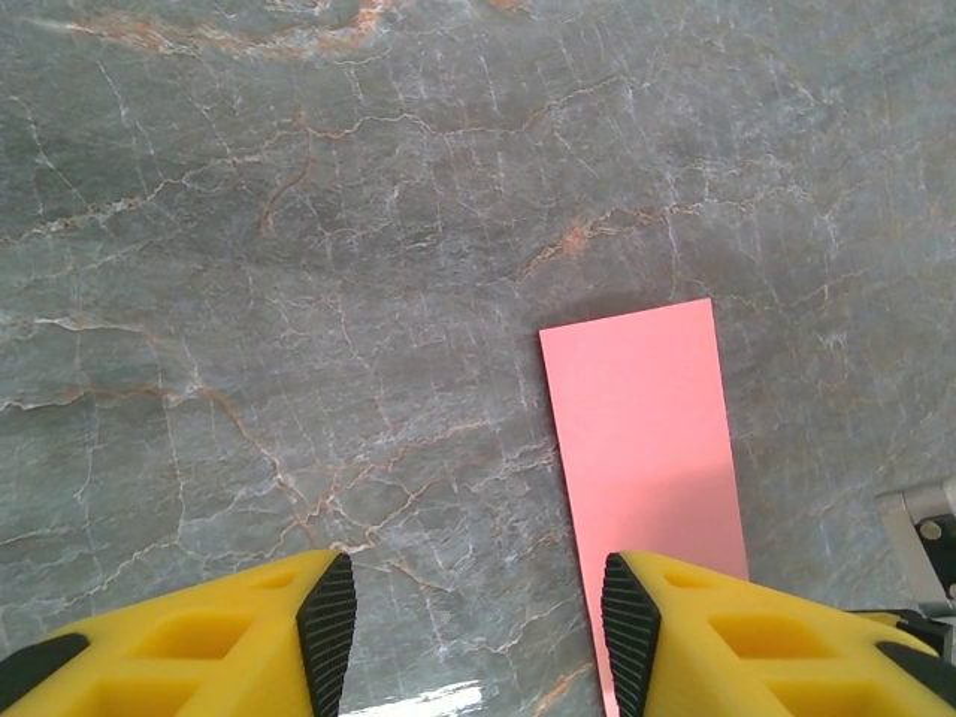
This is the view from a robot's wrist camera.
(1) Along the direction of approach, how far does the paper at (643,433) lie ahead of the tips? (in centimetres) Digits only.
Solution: 15.0
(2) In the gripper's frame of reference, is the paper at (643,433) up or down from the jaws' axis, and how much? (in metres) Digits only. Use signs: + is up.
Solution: -0.070
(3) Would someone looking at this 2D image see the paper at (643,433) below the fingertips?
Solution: no
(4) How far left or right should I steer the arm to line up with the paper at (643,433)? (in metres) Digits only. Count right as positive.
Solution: 0.072
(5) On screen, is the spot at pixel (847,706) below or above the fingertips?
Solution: below
